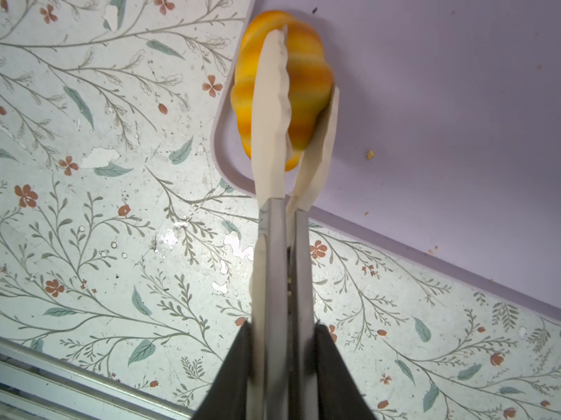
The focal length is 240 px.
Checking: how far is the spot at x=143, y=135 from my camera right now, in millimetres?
186 millimetres
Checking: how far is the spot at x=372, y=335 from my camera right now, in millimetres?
210 millimetres
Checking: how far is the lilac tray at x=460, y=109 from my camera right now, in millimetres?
170 millimetres
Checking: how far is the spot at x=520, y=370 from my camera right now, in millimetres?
211 millimetres
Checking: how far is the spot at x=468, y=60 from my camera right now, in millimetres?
164 millimetres
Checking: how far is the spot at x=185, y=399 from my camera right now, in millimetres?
229 millimetres
